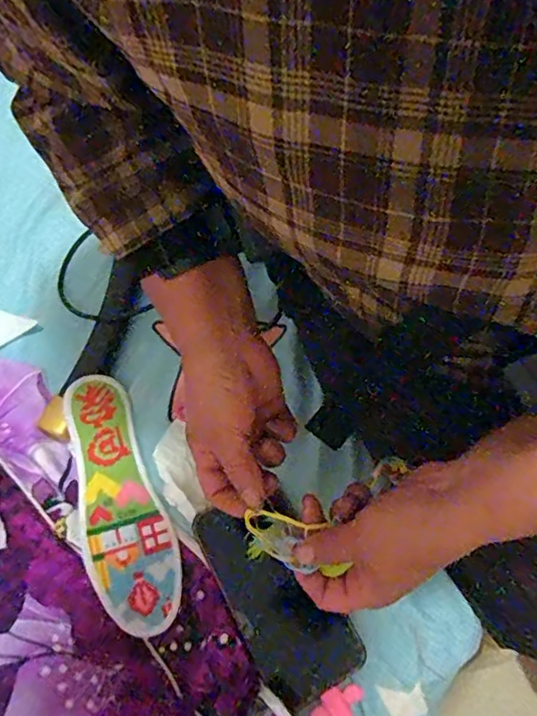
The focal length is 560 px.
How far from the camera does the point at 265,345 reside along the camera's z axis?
0.352m

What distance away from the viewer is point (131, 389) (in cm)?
50.9

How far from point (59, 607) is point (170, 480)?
0.121 meters

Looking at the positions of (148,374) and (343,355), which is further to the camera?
(148,374)

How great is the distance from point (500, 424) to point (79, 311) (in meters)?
0.410

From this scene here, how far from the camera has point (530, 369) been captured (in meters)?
0.266

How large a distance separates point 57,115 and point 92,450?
276mm

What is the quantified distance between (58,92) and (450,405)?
0.267 metres

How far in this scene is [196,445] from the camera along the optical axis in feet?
1.247

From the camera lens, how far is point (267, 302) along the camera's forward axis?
345mm

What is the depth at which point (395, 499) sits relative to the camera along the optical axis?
332 millimetres

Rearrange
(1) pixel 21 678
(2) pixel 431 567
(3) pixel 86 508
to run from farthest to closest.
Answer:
1. (3) pixel 86 508
2. (1) pixel 21 678
3. (2) pixel 431 567

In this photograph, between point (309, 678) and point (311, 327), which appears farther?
point (309, 678)

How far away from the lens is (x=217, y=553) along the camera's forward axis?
455 millimetres

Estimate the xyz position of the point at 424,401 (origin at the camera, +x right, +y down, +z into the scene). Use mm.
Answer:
(90, 25, 319)

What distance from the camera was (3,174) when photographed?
0.612m

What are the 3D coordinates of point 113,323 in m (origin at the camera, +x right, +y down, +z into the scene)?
(-0.145, -0.033, 0.530)

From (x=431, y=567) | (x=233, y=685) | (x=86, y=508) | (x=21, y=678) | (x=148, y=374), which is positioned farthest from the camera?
(x=148, y=374)

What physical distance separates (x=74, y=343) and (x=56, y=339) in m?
0.019

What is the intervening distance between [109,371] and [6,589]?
0.626 ft

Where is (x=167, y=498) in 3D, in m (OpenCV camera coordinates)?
(-0.084, 0.117, 0.473)

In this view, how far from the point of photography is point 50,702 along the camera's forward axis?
357 millimetres

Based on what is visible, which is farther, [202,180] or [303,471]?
[303,471]
